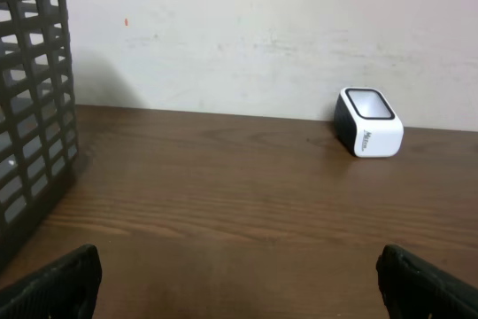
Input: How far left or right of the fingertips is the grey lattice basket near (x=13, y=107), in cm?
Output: The lateral move that lines the hand up with the grey lattice basket near (x=13, y=107) is 18.7cm to the left.
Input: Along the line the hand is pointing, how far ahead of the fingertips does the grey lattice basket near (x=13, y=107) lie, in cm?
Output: The remaining forward travel before the fingers are even with the grey lattice basket near (x=13, y=107) is 16.3cm.
